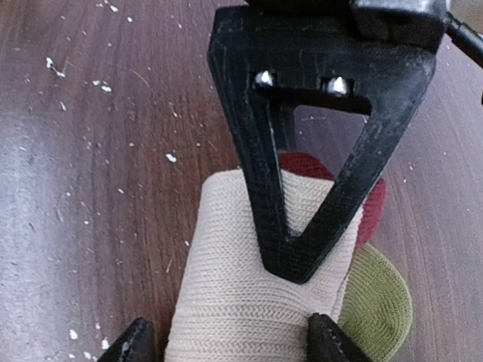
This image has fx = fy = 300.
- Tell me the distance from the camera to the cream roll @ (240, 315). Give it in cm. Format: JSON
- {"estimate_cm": 8.3}
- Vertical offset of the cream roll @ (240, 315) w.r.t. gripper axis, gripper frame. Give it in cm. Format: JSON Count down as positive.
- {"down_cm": -1.4}
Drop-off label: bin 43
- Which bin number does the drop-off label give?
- The label gives bin 43.
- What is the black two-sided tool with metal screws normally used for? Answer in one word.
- Gripping
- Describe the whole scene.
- A black mechanical tool with shiny screws reaches down over a cream ribbed fabric item. Parts of something dark red and something olive green show behind the fabric. They are on a dark brown, wood-like surface with pale specks scattered on it.
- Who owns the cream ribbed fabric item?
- I can't tell from the photo who owns it.
